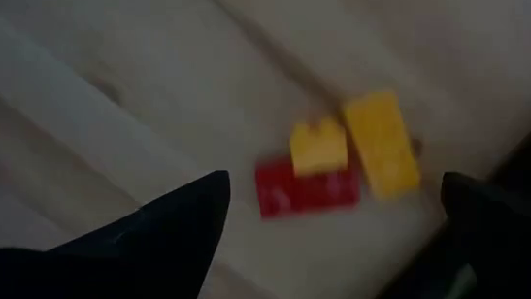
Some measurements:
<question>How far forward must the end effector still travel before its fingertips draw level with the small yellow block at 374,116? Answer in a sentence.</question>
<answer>Counting only the direction the gripper points, the small yellow block at 374,116 is ahead of the jaw tips by 86 millimetres.</answer>
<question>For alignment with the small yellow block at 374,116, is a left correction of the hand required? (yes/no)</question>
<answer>No</answer>
